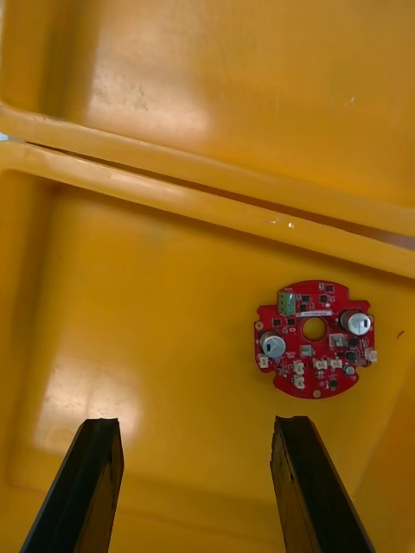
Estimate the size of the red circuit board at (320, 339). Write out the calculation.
True size ≈ 9.0 cm
Opposite edges: (255, 342), (374, 337)
Size in the image = √((374 - 255)² + (342 - 337)²) = 119 px
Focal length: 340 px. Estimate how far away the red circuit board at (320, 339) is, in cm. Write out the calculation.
Depth = focal length · true size / size in the image = 340 · 9.0 / 119 = 25.7 cm
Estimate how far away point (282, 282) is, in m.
0.258
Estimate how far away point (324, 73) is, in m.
0.228
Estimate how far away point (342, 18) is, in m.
0.221
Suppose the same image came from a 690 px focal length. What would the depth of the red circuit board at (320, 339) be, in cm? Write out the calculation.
Depth = focal length · true size / size in the image = 690 · 9.0 / 119 = 52.2 cm
